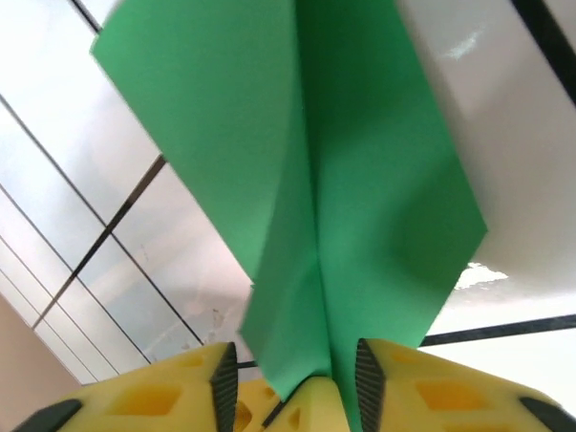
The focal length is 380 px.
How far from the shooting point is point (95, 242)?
0.224 meters

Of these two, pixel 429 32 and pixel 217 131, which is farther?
pixel 217 131

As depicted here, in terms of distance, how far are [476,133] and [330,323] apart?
79 millimetres

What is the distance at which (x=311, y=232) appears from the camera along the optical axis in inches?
4.63

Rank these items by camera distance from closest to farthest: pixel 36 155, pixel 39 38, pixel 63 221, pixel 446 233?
1. pixel 446 233
2. pixel 39 38
3. pixel 36 155
4. pixel 63 221

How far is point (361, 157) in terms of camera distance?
96 millimetres

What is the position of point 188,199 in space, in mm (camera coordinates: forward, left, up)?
(149, 39, 7)

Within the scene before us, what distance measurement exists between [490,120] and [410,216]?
3.0 centimetres

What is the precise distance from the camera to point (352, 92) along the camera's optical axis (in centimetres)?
9.0

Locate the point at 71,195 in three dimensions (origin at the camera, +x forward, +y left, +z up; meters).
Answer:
(0.209, 0.121, 0.011)

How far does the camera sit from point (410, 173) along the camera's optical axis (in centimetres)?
9.2

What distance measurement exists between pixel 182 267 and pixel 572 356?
150 millimetres

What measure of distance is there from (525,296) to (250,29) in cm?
9.6

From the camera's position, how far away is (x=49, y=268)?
304 mm

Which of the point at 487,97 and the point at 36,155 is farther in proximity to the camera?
the point at 36,155

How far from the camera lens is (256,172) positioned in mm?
121

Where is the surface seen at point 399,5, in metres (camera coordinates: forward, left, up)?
(0.076, -0.022, 0.042)

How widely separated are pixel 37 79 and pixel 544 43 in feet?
0.613

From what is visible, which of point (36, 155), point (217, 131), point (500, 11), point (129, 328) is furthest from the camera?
point (129, 328)

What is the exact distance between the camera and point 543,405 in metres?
0.060

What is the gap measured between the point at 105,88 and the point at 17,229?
0.731 feet

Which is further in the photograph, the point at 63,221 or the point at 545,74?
the point at 63,221

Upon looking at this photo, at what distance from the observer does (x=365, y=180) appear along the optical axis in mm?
99
